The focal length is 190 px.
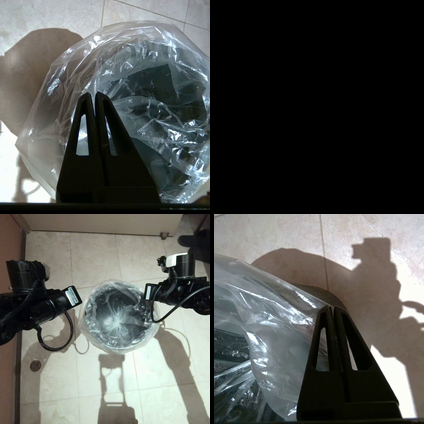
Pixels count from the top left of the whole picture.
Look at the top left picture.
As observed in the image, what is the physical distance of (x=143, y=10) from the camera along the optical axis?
0.566 meters

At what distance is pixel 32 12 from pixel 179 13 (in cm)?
46.1

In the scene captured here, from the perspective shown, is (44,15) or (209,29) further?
(209,29)

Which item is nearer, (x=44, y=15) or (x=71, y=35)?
(x=44, y=15)

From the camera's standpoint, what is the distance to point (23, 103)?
423 mm

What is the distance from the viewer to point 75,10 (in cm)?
45.8

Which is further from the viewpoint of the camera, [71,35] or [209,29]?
[209,29]

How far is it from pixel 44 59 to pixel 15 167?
0.888 ft

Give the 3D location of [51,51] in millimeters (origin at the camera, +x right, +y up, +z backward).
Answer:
(-127, 128, -443)

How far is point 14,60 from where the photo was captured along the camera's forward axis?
15.77 inches

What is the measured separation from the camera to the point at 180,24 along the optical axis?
65.0 cm

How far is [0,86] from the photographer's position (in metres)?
0.392

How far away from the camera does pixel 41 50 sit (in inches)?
16.90

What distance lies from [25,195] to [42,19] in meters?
0.435

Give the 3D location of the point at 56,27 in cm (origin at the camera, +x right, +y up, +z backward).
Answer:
(-11.6, 18.2, -44.0)

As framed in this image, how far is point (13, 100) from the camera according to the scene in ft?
1.347

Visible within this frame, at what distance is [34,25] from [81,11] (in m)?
0.125
